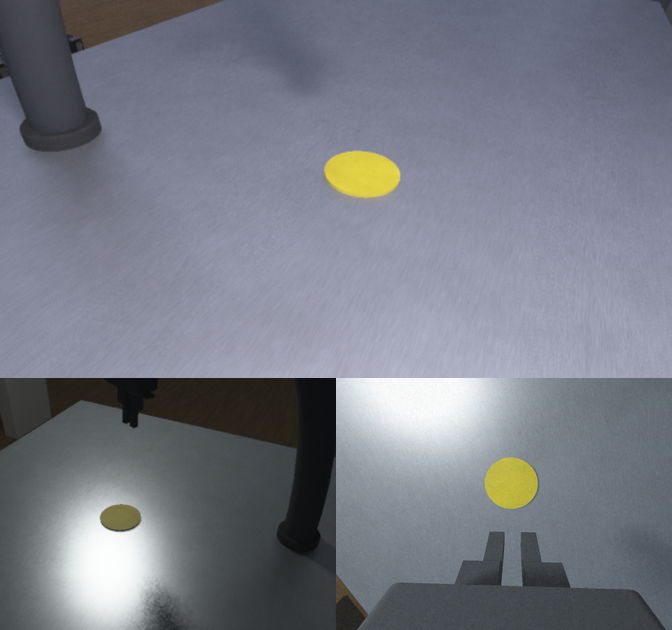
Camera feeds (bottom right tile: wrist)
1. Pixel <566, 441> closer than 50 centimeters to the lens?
yes
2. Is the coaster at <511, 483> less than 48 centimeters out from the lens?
yes
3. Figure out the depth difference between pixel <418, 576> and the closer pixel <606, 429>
13.5 centimeters
